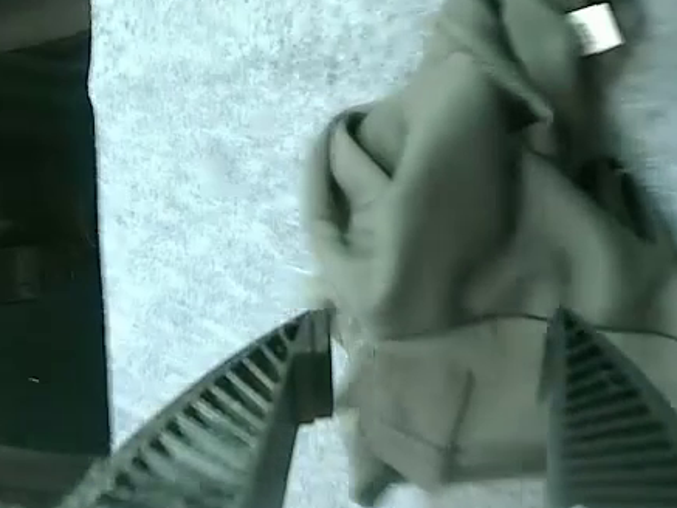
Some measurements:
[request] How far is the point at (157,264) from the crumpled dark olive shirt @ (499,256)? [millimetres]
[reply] 216 millimetres.
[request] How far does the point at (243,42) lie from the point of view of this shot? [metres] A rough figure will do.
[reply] 0.32 metres.
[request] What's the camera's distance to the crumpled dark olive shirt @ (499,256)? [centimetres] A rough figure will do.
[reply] 21 centimetres.
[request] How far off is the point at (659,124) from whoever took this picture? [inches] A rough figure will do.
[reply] 9 inches.
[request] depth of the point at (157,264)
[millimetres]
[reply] 371 millimetres.
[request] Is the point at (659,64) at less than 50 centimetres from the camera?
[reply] Yes.
